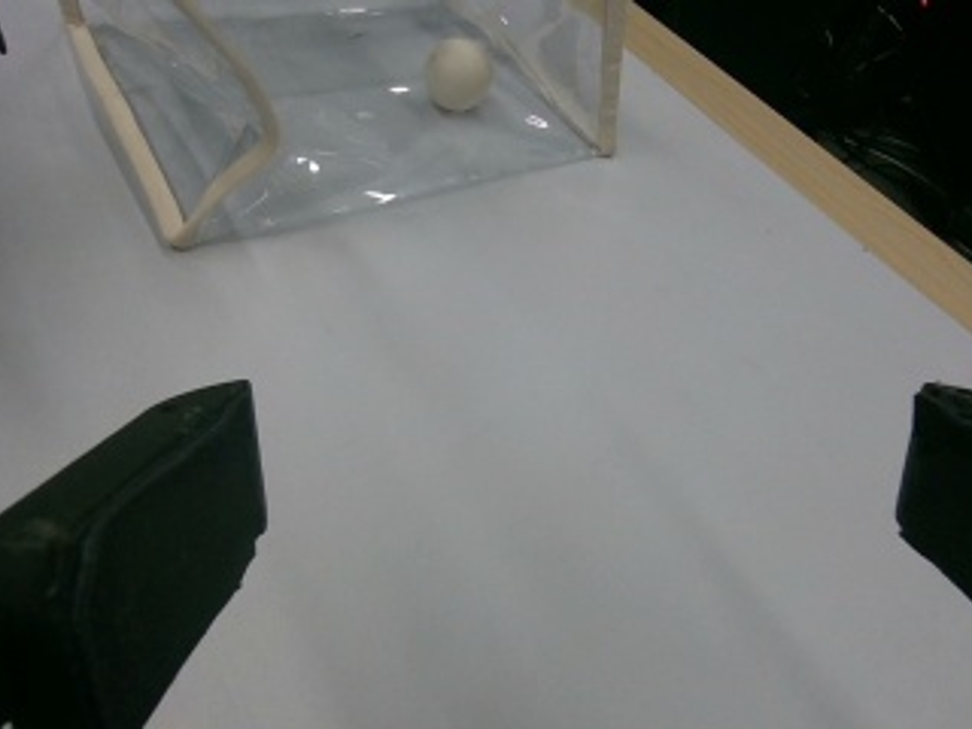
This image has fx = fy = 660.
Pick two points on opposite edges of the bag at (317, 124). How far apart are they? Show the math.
Physical size ≈ 26.6 cm
Opposite edges: (104, 124), (615, 124)
Apparent size = 615 − 104 = 511 px
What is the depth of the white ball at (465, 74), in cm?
38.2
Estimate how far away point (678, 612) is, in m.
0.23
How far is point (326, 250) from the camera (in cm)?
30.6
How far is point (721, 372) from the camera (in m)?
0.30
